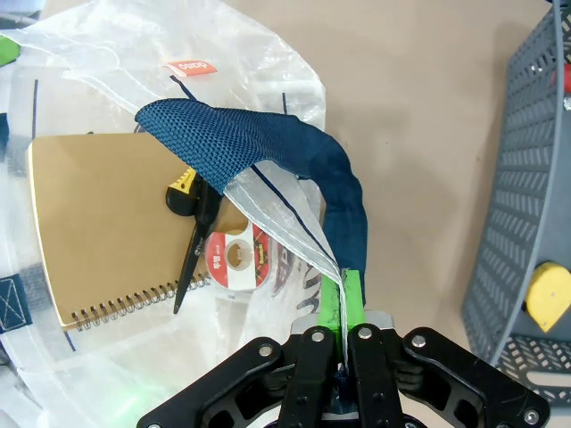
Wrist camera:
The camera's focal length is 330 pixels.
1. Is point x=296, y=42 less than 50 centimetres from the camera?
Yes
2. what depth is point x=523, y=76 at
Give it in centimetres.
15.3 centimetres
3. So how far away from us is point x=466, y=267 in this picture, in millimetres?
216 millimetres
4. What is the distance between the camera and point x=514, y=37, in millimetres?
177 millimetres
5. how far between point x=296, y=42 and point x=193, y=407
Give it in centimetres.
25.0 centimetres
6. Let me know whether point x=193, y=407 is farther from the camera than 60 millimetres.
Yes
